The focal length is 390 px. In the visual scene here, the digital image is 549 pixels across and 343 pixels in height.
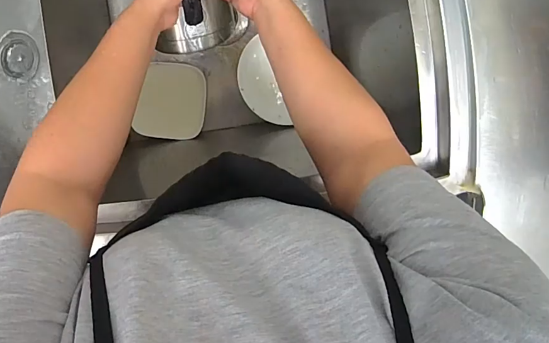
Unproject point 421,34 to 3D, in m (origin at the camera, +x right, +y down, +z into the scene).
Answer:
(0.200, -0.165, 0.456)

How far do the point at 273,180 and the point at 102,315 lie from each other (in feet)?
0.49

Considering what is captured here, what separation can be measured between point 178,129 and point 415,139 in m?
0.45

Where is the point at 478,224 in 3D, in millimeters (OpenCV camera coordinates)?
(132, 38, 223)

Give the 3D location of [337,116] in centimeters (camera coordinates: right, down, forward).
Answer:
(5.7, -4.7, 34.2)

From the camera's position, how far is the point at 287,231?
240 millimetres

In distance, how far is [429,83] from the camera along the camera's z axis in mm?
476

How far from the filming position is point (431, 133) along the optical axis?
0.50m

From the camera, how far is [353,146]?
0.33 metres

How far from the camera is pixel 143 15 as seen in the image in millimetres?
340

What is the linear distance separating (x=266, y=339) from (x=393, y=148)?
0.685ft

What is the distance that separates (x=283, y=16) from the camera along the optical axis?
0.39 m

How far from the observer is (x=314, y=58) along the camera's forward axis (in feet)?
1.19

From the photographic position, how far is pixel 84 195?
274 millimetres

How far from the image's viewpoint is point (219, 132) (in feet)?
2.58
